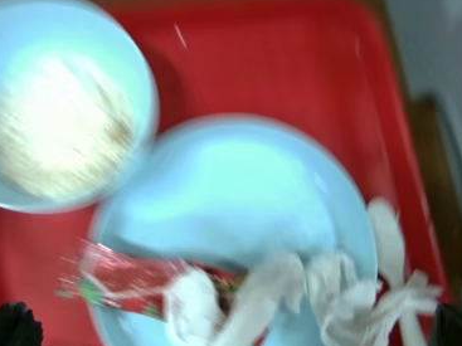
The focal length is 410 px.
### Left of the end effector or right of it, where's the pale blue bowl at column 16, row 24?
left

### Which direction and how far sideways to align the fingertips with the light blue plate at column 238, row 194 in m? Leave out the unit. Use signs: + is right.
0.003

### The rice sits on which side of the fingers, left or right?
left

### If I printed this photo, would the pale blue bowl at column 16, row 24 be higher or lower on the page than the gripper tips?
higher

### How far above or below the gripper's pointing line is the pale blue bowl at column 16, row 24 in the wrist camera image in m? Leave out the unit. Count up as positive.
0.050

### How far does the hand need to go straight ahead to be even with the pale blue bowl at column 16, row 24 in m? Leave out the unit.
0.174

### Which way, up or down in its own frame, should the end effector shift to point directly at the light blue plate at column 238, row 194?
down

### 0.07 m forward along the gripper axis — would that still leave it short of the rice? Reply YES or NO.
YES

